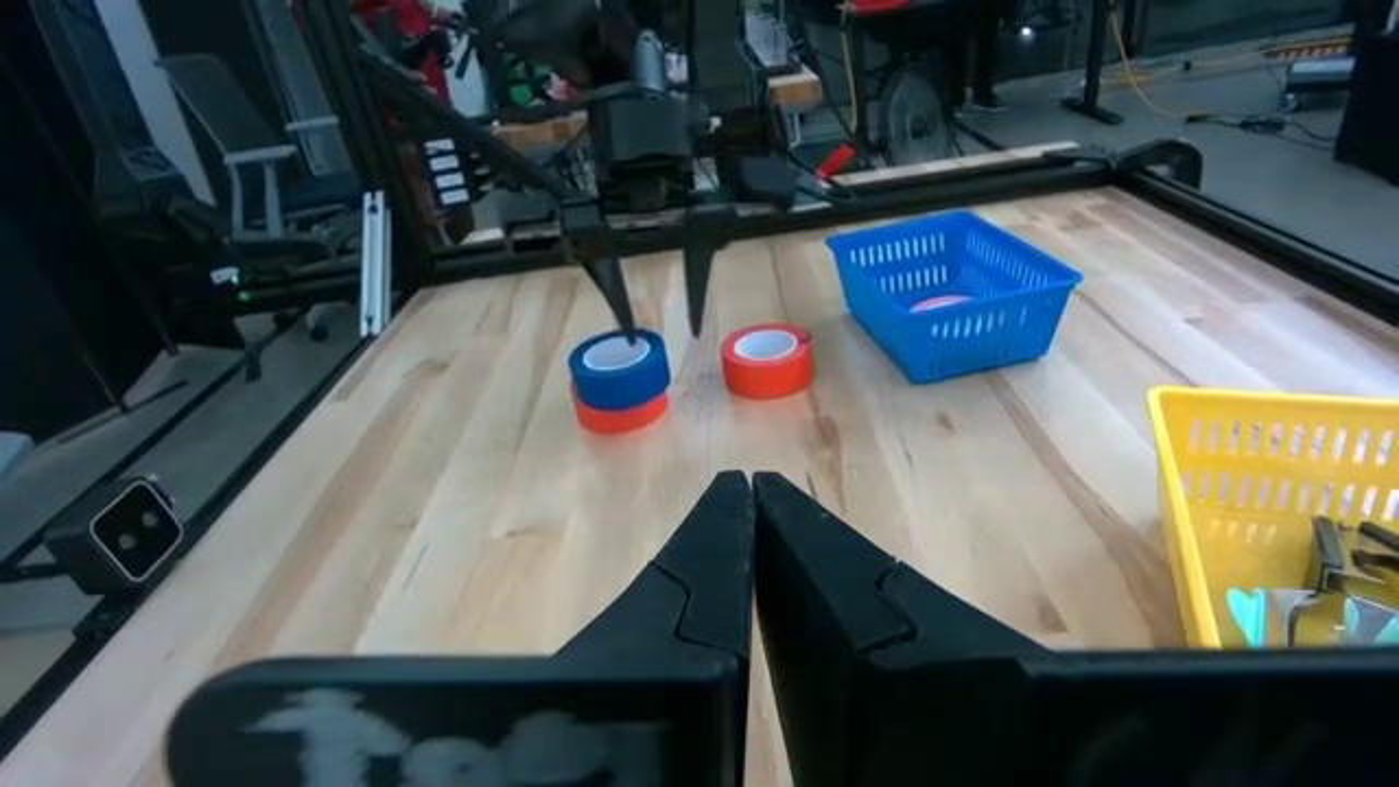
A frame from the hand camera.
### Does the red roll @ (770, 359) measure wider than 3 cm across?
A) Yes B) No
A

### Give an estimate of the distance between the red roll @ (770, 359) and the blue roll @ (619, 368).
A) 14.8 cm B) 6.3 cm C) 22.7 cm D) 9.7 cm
D

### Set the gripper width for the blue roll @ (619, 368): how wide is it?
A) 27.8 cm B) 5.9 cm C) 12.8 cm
B

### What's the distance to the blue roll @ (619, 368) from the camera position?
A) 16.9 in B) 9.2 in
A

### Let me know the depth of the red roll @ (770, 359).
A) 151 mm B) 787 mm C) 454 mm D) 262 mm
C

